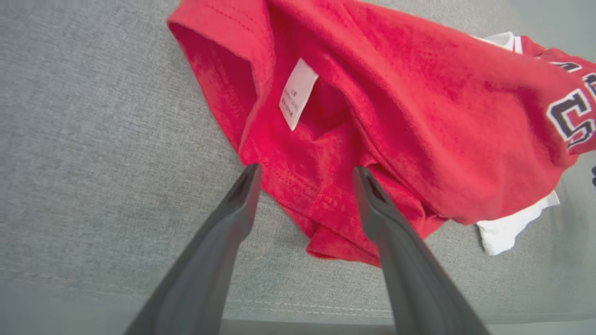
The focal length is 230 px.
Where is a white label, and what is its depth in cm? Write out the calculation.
Position in the image: (303, 77)
Edge pixels: (285, 118), (308, 65)
Size in the image = √((308 - 285)² + (118 - 65)²) = 58 px
True size ≈ 2.8 cm
Depth = focal length × true size / size in the image = 230 × 2.8 / 58 = 11.1 cm
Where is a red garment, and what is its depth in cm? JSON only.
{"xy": [427, 110], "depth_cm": 11.3}
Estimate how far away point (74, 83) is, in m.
0.10
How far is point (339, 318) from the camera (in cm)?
15.2
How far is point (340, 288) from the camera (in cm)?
15.1
